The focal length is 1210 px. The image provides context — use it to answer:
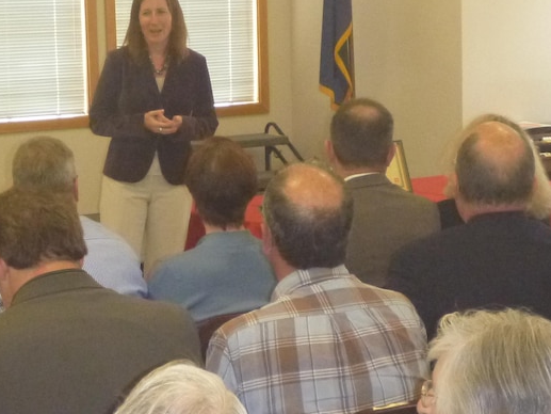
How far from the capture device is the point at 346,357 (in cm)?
235

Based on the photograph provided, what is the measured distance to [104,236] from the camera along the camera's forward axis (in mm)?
3397

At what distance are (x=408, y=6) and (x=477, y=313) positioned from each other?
483 centimetres

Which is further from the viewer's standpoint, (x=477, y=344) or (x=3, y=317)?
(x=3, y=317)

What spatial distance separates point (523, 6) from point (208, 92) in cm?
186

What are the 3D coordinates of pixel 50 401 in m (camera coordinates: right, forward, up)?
(-0.40, 2.13, -0.35)

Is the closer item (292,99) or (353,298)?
(353,298)

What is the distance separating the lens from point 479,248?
9.23 ft

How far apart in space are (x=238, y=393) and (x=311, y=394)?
0.14 m

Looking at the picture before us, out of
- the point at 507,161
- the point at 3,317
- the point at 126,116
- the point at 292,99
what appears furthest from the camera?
the point at 292,99

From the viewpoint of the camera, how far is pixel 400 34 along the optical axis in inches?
259

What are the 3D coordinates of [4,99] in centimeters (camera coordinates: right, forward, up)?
(-153, 676, 60)

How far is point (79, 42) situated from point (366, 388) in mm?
4904

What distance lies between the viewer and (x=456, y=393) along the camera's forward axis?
167 cm

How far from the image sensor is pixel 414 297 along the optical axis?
2.82 meters

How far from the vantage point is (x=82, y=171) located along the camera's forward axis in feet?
22.7

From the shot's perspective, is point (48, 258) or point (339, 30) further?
point (339, 30)

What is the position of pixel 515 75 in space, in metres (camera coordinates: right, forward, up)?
(1.23, 6.32, 0.67)

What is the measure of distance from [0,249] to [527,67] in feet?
14.6

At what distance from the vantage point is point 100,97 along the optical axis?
17.4ft

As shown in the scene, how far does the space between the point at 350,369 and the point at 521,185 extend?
0.83m

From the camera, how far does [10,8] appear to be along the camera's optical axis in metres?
6.70

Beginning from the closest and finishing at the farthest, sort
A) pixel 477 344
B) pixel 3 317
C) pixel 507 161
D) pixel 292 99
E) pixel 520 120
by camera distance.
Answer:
1. pixel 477 344
2. pixel 3 317
3. pixel 507 161
4. pixel 520 120
5. pixel 292 99
